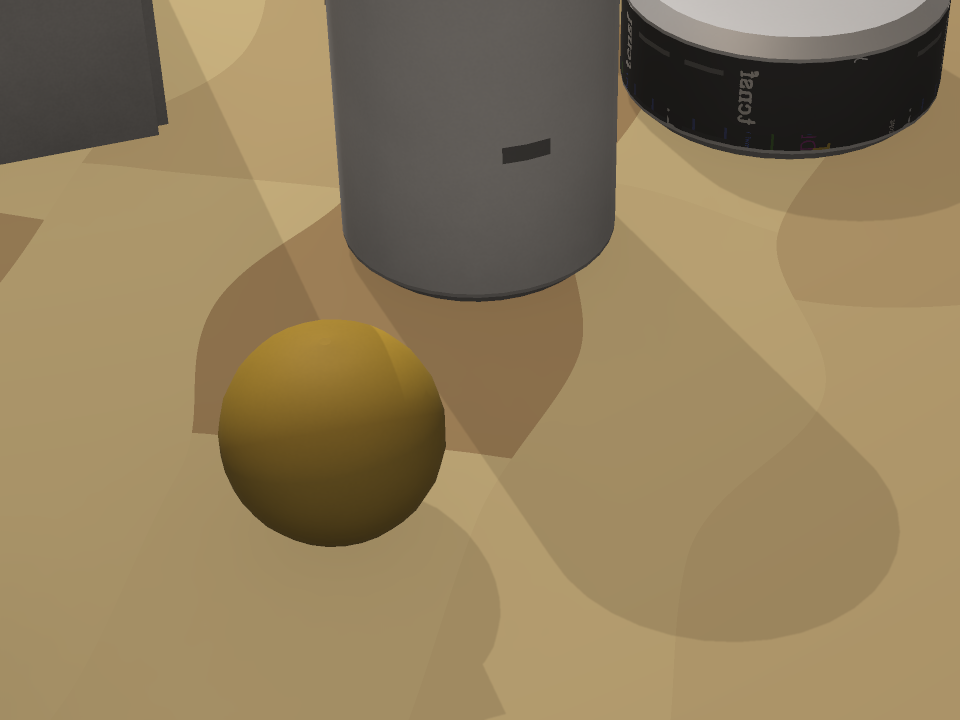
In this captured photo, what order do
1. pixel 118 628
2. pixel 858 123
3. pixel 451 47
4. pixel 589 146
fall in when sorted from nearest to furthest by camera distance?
1. pixel 118 628
2. pixel 451 47
3. pixel 589 146
4. pixel 858 123

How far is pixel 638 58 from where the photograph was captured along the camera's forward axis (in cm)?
52.8

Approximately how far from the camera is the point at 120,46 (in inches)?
20.43

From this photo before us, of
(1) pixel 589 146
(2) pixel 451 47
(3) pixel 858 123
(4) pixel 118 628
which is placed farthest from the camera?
(3) pixel 858 123

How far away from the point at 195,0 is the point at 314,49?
0.158 feet

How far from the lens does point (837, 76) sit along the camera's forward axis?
1.649 ft

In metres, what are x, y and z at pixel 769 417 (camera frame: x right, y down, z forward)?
(0.062, 0.012, 0.438)

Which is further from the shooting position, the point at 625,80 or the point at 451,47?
the point at 625,80

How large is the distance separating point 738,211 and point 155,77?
0.511 ft

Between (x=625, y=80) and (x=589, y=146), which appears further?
(x=625, y=80)

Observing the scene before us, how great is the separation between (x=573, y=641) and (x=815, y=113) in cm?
18.0

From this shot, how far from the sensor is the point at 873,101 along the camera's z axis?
51.1 centimetres

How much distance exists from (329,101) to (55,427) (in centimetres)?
14.6

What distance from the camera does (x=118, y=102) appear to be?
528mm

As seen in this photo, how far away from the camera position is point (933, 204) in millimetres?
503

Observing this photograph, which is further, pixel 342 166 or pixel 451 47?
pixel 342 166

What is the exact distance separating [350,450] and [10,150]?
0.618 ft

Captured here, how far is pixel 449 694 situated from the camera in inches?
14.81

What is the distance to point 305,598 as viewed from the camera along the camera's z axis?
0.397 meters

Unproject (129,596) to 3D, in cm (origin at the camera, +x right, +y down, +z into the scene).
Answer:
(-6.8, 4.6, 39.9)

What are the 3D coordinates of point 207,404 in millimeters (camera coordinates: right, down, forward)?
(-60, 10, 446)

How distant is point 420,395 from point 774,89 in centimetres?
16.0

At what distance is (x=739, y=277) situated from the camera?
48.0 centimetres
